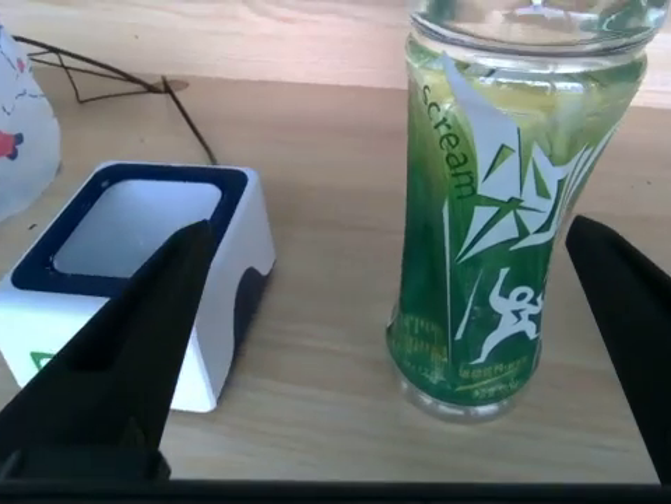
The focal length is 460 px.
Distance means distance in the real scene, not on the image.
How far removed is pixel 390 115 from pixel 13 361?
0.409 metres

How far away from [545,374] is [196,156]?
1.186 ft

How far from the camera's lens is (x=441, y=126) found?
132mm

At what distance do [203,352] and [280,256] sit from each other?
0.130 m

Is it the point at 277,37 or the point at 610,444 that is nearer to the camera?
the point at 610,444

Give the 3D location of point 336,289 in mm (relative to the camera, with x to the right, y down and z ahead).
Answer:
(1, 25, 302)

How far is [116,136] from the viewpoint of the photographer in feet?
1.615

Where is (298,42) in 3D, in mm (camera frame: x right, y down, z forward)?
(-44, -256, 563)

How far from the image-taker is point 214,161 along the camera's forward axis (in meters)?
0.435

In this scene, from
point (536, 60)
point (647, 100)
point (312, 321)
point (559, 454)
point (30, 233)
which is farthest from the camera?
point (647, 100)

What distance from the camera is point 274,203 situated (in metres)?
0.381

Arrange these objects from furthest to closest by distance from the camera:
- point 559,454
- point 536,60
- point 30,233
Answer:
point 30,233
point 559,454
point 536,60

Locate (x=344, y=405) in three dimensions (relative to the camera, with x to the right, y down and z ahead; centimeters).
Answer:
(0.5, 8.0, 23.8)

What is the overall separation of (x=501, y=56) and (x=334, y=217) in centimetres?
25.0

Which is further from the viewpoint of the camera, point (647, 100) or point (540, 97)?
point (647, 100)

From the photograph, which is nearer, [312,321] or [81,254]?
[81,254]

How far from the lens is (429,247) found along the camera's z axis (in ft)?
0.531

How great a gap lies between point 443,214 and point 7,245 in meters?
0.346

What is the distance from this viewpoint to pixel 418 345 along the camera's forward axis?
193 millimetres

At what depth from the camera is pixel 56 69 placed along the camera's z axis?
637 mm

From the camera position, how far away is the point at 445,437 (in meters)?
0.221

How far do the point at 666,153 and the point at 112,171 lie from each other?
0.466 m

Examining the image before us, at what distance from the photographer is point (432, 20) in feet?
0.412
